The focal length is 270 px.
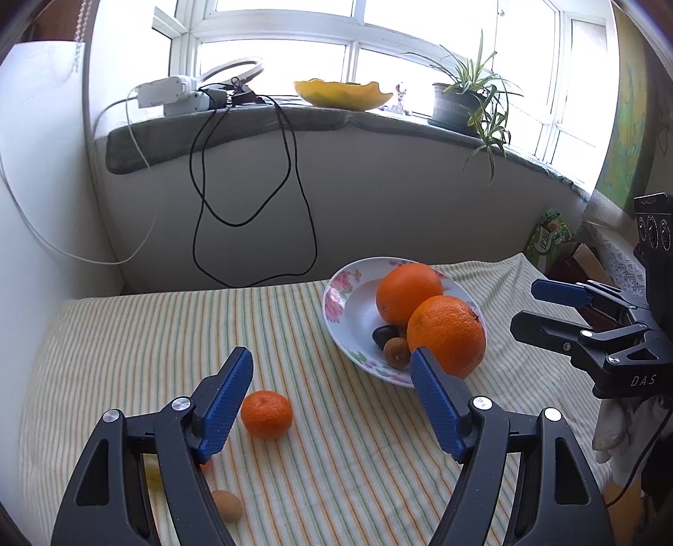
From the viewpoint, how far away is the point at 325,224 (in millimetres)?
513

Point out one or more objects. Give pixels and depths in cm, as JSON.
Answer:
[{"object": "tangerine", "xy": [267, 414], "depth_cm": 16.1}, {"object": "yellow bowl", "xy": [344, 93], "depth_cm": 38.6}, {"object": "floral plate", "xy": [337, 305], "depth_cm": 26.5}, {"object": "small brown fruit", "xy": [396, 353], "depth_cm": 21.6}, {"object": "striped cloth", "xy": [337, 468], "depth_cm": 16.0}, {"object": "green packet", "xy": [547, 235], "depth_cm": 66.9}]

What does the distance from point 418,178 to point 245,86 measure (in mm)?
455

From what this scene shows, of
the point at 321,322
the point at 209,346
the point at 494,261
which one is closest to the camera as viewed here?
the point at 209,346

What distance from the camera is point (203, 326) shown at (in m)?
0.246

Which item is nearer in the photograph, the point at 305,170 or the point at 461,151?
the point at 305,170

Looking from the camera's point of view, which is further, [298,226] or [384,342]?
[298,226]

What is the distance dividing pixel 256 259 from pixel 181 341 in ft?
0.979

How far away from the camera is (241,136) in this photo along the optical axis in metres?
0.360

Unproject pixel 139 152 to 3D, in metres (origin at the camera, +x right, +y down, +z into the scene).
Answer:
(-0.318, -0.200, 0.308)

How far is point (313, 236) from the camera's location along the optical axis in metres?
0.522

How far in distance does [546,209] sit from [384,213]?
649mm

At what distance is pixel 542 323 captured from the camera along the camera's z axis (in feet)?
0.369

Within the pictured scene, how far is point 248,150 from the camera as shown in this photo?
0.378 metres

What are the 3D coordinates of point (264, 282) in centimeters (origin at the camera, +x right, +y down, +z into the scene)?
(-15.4, 1.9, 54.7)

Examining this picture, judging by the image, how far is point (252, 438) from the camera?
0.170m

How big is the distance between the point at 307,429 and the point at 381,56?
1.370m

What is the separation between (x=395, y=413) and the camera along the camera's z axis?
7.96 inches
